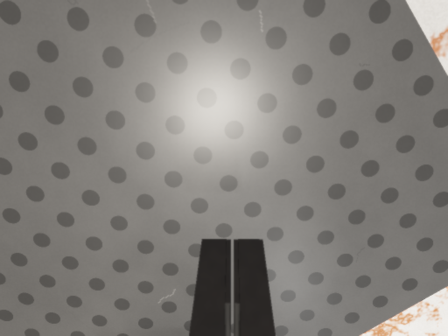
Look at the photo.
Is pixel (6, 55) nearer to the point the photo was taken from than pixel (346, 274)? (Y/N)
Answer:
Y
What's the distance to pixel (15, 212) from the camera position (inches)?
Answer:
5.5 inches
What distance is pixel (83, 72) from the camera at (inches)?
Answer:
4.7 inches
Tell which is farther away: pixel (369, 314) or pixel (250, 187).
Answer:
pixel (369, 314)
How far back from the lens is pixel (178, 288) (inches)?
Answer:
6.1 inches
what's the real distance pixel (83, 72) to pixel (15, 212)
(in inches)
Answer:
2.7 inches
